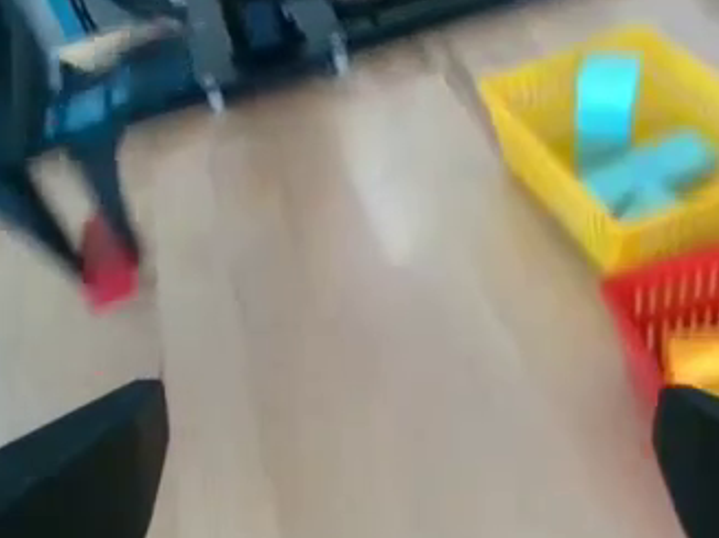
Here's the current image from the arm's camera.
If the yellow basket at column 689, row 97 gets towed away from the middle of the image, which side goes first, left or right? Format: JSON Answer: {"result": "right"}
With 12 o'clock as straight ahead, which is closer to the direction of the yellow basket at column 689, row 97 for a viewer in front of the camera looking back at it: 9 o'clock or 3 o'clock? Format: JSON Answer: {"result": "9 o'clock"}
